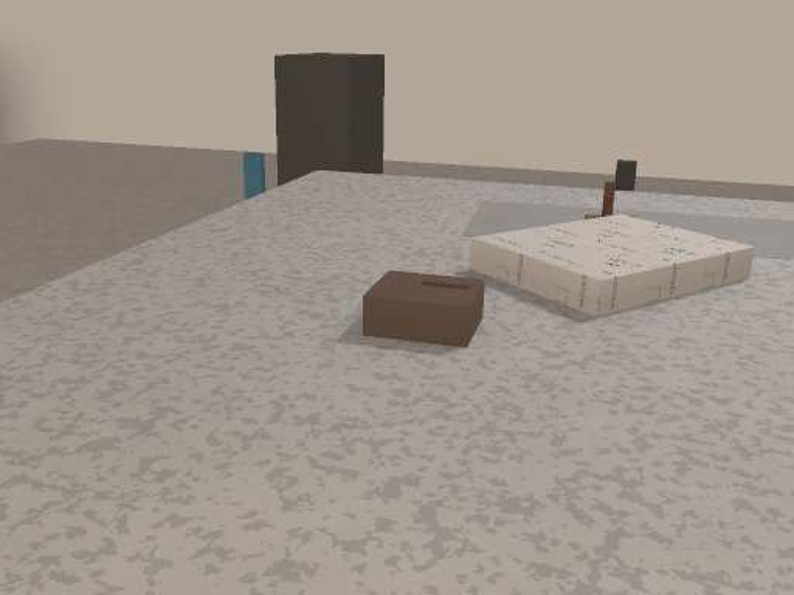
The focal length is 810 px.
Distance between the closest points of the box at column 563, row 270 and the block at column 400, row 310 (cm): 7.9
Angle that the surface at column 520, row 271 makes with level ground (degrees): 90
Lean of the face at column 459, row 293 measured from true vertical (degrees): 88
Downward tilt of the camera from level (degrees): 18
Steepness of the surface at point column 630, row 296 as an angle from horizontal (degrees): 90
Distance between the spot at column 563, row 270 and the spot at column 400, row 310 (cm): 16.5
